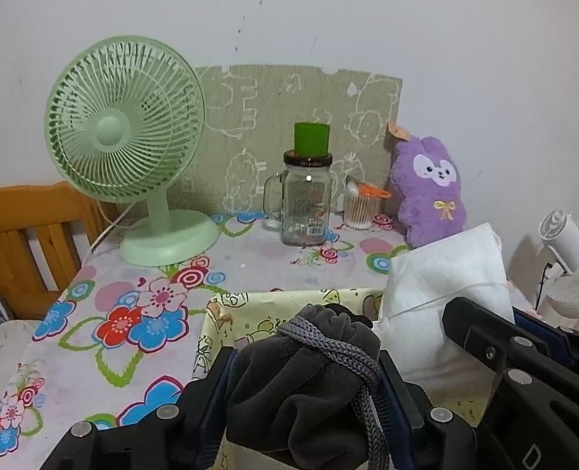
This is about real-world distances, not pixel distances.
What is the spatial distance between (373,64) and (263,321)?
0.49 metres

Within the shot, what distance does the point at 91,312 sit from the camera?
1.061ft

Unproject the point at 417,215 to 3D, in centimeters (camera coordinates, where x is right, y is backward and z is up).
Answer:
(21.2, -47.7, 3.7)

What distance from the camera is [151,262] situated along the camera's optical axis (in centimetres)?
42.1

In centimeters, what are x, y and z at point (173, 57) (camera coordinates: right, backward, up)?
(-12.9, -28.2, 20.3)

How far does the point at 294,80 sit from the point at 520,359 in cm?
53.4

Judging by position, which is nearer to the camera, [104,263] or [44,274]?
[104,263]

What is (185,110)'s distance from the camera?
0.32 m

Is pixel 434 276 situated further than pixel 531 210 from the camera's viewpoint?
No

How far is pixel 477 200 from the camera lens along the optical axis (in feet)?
2.02

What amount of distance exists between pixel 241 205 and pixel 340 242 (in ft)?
0.71

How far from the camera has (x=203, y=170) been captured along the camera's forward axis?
55.5cm

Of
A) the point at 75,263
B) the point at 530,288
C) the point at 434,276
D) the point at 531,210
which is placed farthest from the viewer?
the point at 530,288

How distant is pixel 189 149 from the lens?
350 mm

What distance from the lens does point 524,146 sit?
0.56 metres

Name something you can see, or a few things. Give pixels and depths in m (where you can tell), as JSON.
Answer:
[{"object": "grey drawstring pouch", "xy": [298, 390], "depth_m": 0.081}, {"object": "wooden headboard", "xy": [12, 226]}, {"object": "glass jar", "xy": [306, 202]}, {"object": "green desk fan", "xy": [125, 148], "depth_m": 0.305}, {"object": "white cloth", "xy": [441, 296], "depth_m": 0.122}, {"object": "cotton swab pot", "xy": [360, 206], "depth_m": 0.520}]

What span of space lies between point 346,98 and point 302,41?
133 millimetres

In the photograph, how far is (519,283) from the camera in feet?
2.44
